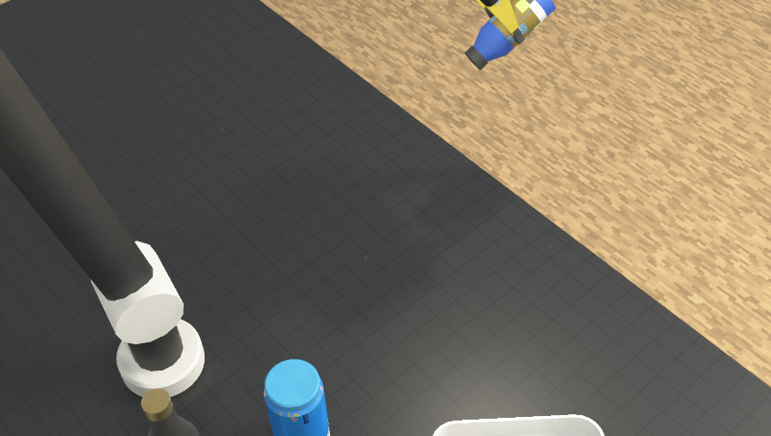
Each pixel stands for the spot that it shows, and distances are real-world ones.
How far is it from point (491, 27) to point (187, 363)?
58.5 cm

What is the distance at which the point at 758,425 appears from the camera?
123.9cm

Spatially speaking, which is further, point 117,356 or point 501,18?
point 117,356

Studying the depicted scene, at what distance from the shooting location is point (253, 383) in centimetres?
129.8

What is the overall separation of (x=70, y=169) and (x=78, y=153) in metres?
0.631

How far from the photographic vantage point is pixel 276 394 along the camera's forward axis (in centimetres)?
111.9

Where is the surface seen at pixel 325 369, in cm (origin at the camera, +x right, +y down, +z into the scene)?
(-8.1, 20.4, 130.9)

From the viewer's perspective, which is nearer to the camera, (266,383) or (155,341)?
(266,383)

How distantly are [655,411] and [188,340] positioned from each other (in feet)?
2.038

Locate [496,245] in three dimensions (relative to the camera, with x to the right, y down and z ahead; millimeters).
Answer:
(165, 41, 1439)

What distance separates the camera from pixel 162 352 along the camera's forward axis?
49.16 inches

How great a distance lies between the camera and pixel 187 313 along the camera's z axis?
137.4 cm

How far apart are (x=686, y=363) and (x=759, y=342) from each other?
1.126 metres

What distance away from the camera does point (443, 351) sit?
132.3 cm

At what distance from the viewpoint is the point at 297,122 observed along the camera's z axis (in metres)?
1.619

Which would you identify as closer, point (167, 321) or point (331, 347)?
point (167, 321)

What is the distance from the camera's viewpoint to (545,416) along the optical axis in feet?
3.972
